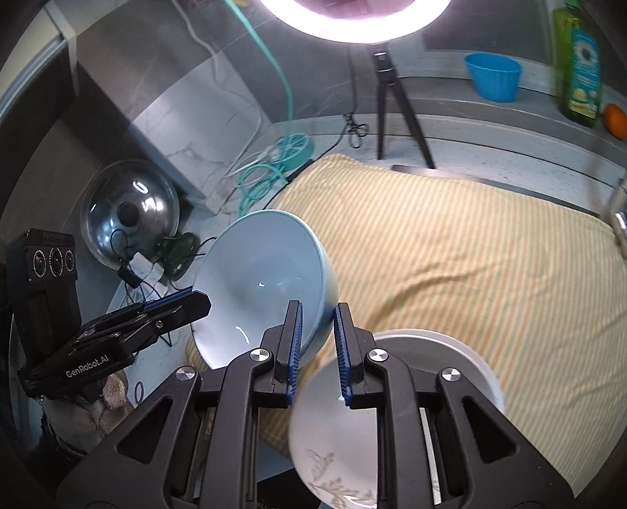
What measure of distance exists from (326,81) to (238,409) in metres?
0.546

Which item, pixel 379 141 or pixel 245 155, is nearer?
pixel 379 141

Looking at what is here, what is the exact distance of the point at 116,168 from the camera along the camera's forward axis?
17.80 inches

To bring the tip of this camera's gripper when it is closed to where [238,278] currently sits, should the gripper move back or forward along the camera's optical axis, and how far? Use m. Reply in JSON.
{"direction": "forward", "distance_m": 0.042}

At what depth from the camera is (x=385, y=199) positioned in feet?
1.089

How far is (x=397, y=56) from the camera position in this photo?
0.380 metres

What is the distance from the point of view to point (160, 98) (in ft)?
1.229

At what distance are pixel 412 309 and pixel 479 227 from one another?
0.133 meters

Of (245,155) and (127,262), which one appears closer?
(127,262)

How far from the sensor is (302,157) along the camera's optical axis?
0.520 metres

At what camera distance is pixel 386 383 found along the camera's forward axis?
64 millimetres

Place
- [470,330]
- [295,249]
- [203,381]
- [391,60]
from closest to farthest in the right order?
[203,381] < [295,249] < [470,330] < [391,60]

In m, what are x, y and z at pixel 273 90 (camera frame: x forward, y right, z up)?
(0.513, -0.105, 0.398)

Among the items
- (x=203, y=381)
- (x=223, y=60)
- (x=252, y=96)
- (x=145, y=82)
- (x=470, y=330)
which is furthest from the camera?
(x=252, y=96)

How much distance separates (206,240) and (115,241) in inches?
9.80

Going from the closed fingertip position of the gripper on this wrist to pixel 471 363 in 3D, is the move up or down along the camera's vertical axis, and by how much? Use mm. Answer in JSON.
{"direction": "down", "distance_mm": 52}

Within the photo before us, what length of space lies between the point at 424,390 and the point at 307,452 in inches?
7.22

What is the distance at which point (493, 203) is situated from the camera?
0.252 m

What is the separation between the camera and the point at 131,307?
15.3 centimetres

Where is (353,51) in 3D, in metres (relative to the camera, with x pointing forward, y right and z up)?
(0.329, 0.070, 0.359)

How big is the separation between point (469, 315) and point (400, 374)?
0.632ft

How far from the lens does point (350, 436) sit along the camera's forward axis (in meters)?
0.177

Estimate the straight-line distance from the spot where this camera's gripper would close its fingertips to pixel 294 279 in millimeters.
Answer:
32

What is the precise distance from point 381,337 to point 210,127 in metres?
0.576

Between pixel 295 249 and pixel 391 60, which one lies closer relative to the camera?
pixel 295 249

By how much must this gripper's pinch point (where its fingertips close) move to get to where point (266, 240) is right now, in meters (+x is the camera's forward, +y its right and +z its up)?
(0.031, -0.034, 0.042)

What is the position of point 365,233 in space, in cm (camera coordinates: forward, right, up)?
(31.5, 6.7, 1.8)
